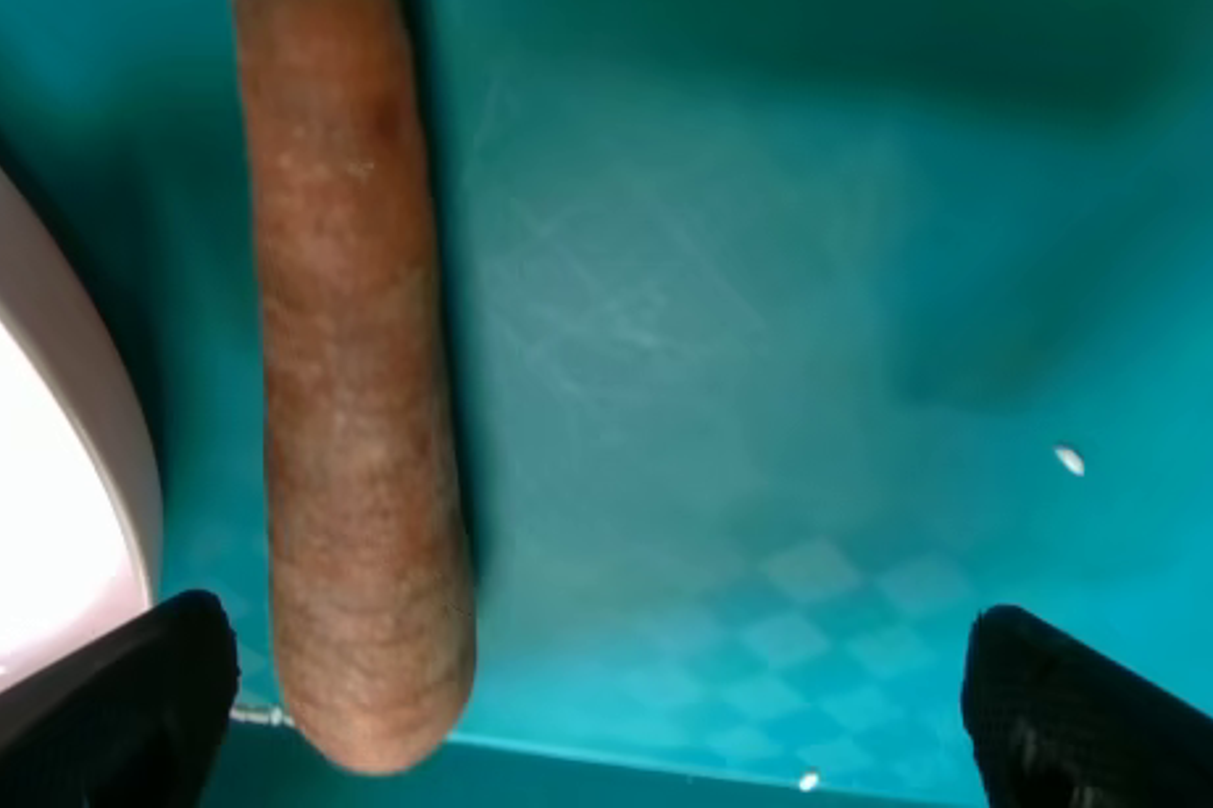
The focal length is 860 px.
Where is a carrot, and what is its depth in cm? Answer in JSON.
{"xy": [374, 627], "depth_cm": 10.7}
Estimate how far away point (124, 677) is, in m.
0.075
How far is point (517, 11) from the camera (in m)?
0.085
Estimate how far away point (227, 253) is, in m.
0.104
